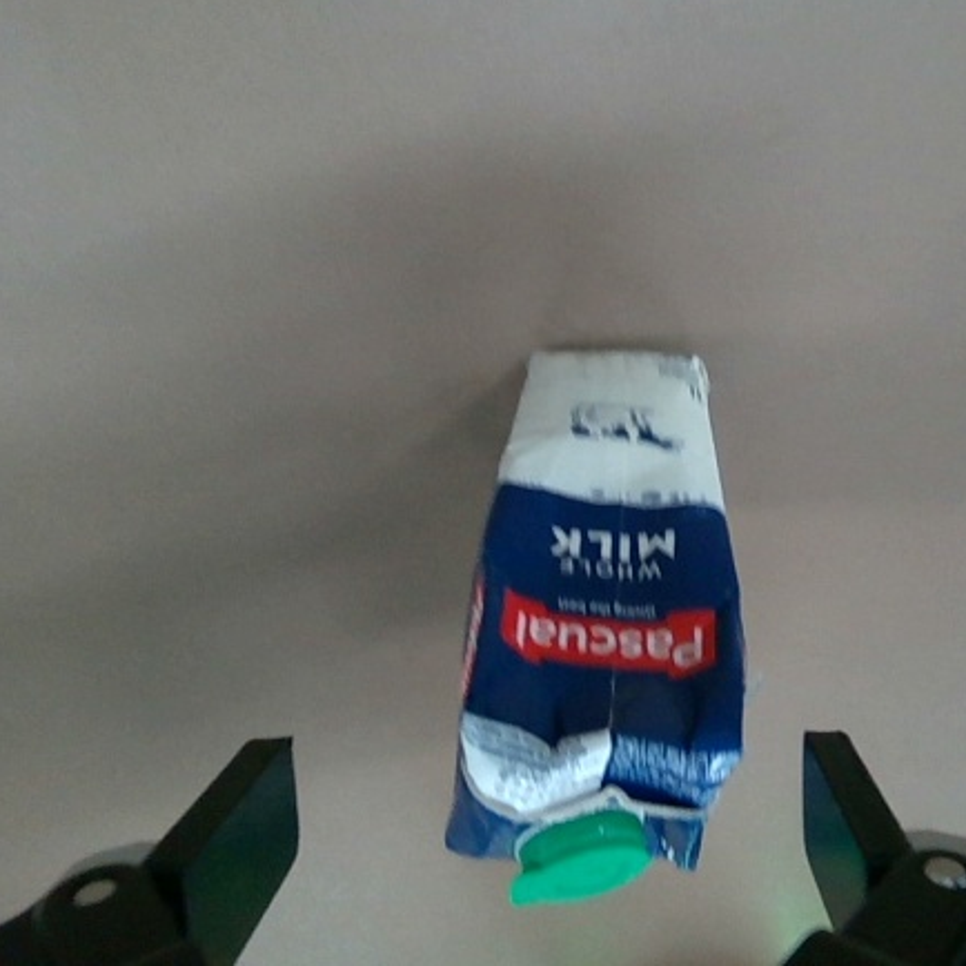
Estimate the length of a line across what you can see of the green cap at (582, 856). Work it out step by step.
Real span ≈ 3.1 cm
Edge pixels: (519, 873), (646, 841)
Apparent span = sqrt((646 - 519)^2 + (873 - 841)^2) = 131 px
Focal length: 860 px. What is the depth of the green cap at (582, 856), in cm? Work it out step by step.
Distance from the camera = focal length * real span / apparent span = 860 * 3.1 / 131 = 20.4 cm
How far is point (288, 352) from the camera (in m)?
0.36
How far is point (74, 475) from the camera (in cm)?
37.9
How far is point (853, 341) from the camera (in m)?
0.36
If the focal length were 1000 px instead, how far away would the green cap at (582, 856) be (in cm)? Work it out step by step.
Distance from the camera = focal length * real span / apparent span = 1000 * 3.1 / 131 = 23.7 cm
